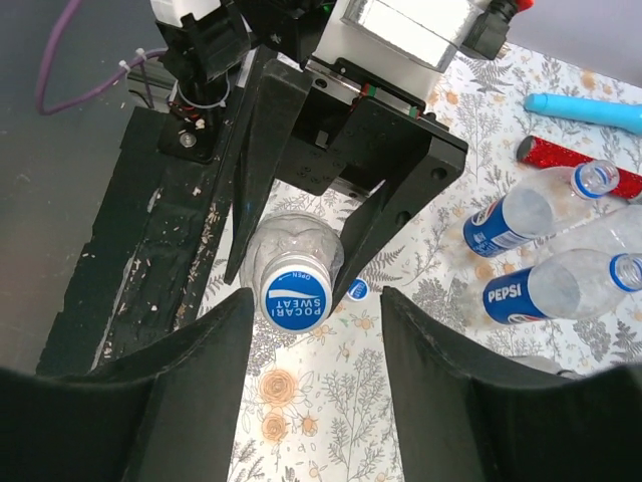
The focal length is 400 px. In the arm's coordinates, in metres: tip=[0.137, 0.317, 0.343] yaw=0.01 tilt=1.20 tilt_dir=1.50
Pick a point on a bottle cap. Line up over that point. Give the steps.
Bottle cap: at (295, 303)
Where the gripper would land: (312, 301)
Offset right in the image ≈ -0.006 m
Offset up in the image ≈ -0.001 m
Image right, in the arm's axes = (cos(yaw), sin(yaw)) = (cos(0.01), sin(0.01)) = (1.000, 0.010)
Image up, in the arm's axes = (-sin(yaw), cos(yaw)) = (-0.010, 1.000)
Move = offset right · image right + offset up · image up = -0.006 · (1.000, 0.010) + (-0.001) · (-0.010, 1.000) = (-0.006, -0.001) m
New position = tip + move = (0.137, 0.317) + (-0.006, -0.001) = (0.131, 0.316) m
Distance to move = √((-0.006)² + (-0.001)²) = 0.006 m
Lined up to begin with (within 0.02 m)? 0.006 < 0.02, so yes
